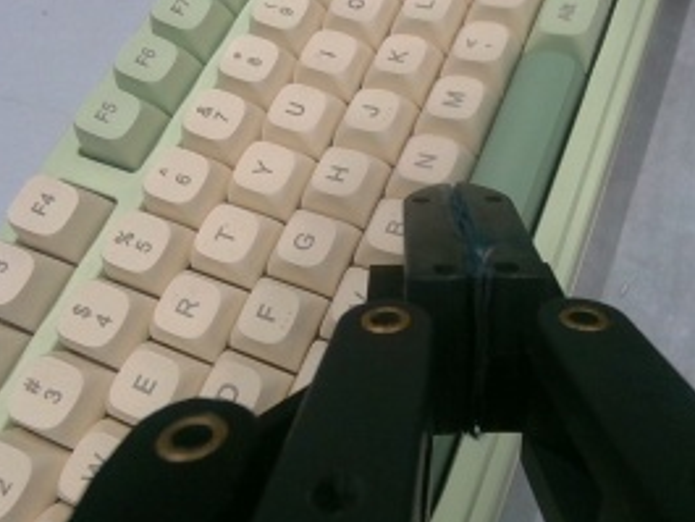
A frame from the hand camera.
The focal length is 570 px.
Operator: Tell me the distance between the spot at 224,156 and the spot at 413,379. Use centimetres.
Robot: 10.1 centimetres
Operator: Tell me the distance between the spot at 38,358 and the spot at 476,497. Use centimetres.
Robot: 9.9 centimetres
Operator: Tell me the distance between the spot at 688,148 and the spot at 56,518. Use centimetres.
Robot: 17.7 centimetres
Operator: Depth to the spot at 688,148, please. Use centimetres.
Robot: 14.8 centimetres
Operator: What's the depth of the spot at 413,379 in this frame? Use centimetres.
Robot: 6.6 centimetres
Operator: Estimate the distance from the camera to the spot at 476,497. Use centimetres.
Robot: 11.0 centimetres
Operator: How do the spot at 56,518 and the spot at 224,156 compare, which is closer to the camera?
Robot: The spot at 56,518
